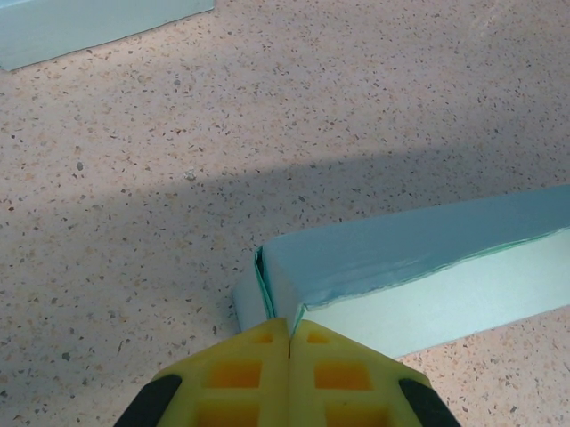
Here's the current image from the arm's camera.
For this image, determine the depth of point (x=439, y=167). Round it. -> About 0.26 meters
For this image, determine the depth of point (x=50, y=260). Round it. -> About 0.18 meters
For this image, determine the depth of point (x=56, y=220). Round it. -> About 0.19 meters
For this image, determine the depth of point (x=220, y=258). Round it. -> About 0.20 meters
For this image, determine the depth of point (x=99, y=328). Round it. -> About 0.18 meters
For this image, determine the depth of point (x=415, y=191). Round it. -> About 0.25 meters
